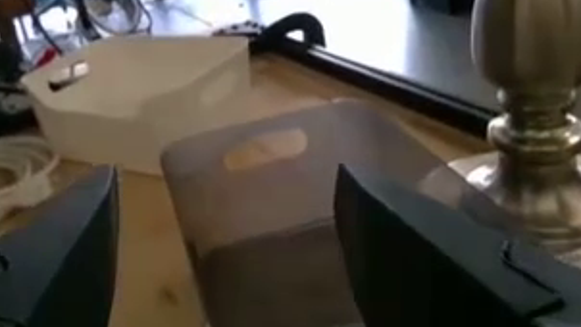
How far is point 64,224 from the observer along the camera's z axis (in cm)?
7.8

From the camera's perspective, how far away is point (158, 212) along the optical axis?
0.48 meters

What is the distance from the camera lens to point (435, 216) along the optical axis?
0.301 ft

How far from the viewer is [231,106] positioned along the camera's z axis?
1.836 ft

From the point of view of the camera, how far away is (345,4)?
398.6 cm

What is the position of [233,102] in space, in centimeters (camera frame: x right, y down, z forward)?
(-5.2, -5.5, 56.3)

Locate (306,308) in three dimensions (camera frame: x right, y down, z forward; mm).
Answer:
(7, 80, 368)

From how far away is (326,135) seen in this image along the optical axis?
1.385 ft

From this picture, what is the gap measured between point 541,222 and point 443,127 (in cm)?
20.8

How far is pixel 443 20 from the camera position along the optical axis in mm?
3473

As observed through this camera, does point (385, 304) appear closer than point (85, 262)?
No

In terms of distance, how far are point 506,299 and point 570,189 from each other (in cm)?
30.7

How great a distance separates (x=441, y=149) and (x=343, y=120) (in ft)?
0.42

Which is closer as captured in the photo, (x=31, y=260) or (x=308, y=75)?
(x=31, y=260)

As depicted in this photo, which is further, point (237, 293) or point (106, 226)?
point (237, 293)

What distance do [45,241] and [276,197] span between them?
1.174 ft

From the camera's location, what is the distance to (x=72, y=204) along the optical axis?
8.6cm
